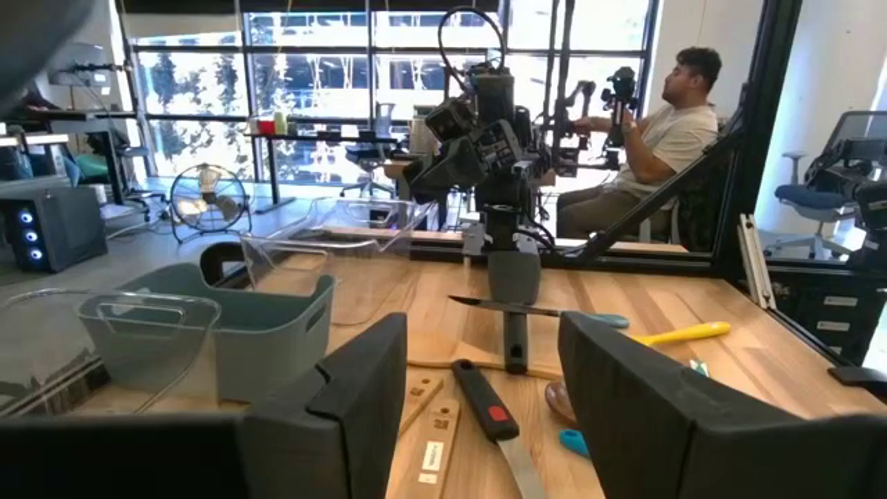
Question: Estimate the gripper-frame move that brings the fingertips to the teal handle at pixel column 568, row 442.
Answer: Head 8.6 centimeters to the right, 20.4 centimeters down and 18.4 centimeters forward.

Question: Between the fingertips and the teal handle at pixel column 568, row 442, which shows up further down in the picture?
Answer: In the picture, the teal handle at pixel column 568, row 442 appears further down.

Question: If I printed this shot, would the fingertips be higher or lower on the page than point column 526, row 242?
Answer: The fingertips are lower in the shot.

